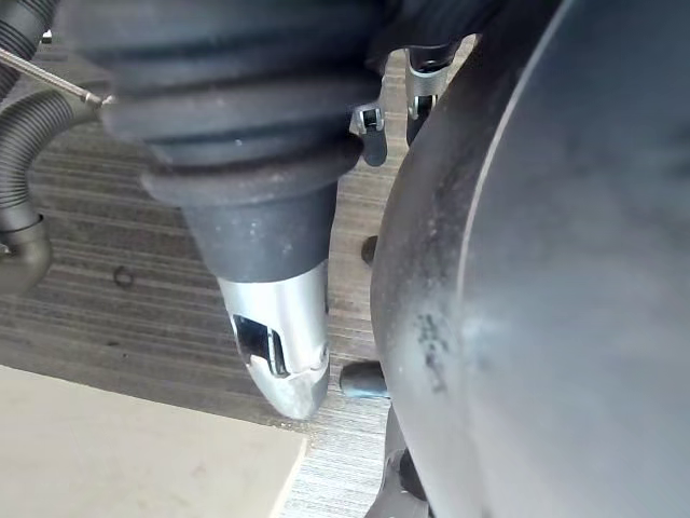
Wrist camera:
**Camera-to-point 418,404 range? Answer in a sentence.**
In this image, the depth of point 418,404 is roughly 7.5 cm.

**Need depth of point 497,32 from the camera. Answer in a sentence.**
Point 497,32 appears at a camera distance of 6.5 cm.

**From the camera's viewpoint, is point 477,276 closer in than point 132,341? True or false?**
True.

